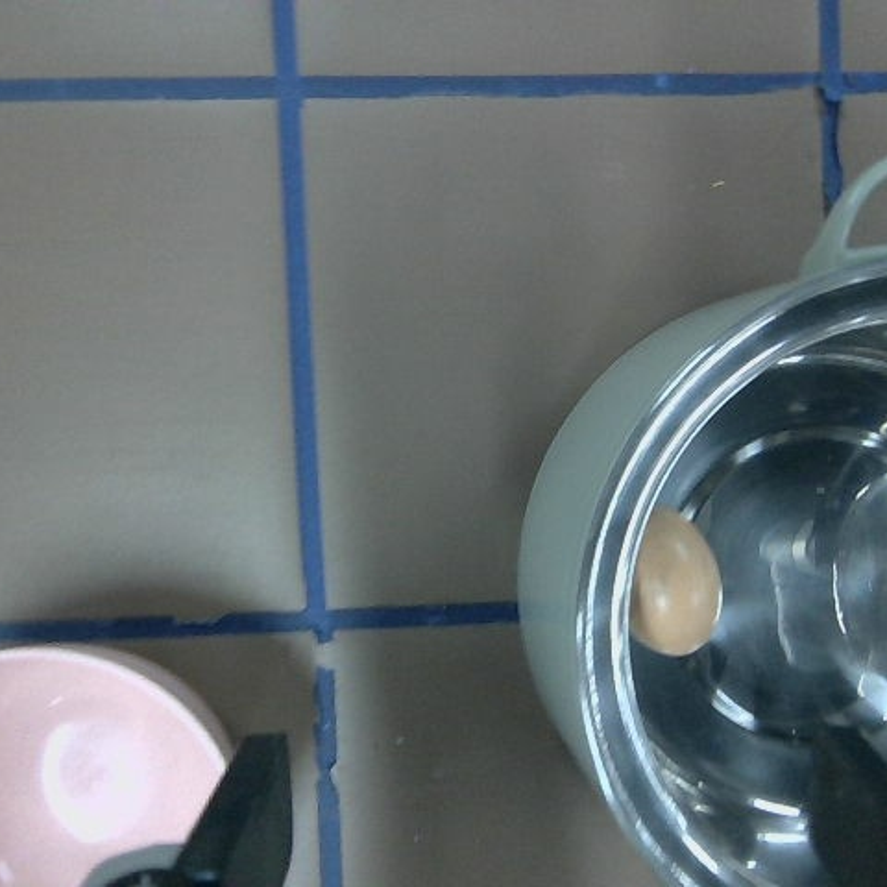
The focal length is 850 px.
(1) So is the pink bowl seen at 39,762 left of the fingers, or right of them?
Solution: left
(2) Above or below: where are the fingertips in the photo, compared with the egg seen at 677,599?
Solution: below
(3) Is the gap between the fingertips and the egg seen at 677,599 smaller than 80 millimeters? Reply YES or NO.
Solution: NO
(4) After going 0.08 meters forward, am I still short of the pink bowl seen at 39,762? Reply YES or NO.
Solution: YES
